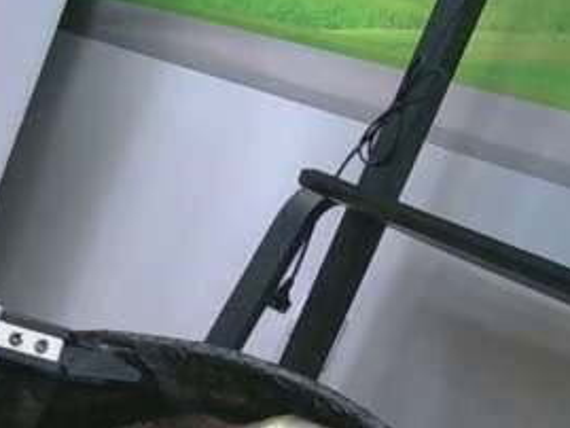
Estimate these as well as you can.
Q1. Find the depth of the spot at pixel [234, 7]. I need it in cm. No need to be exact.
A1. ~146 centimetres

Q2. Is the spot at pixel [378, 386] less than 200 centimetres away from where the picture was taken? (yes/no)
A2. yes

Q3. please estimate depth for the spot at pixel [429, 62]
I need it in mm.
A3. ~1020 millimetres

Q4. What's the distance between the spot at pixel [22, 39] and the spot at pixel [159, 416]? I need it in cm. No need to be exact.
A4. ~109 centimetres

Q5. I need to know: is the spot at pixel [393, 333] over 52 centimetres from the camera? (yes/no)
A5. yes

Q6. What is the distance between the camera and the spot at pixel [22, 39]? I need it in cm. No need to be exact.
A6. ~131 centimetres

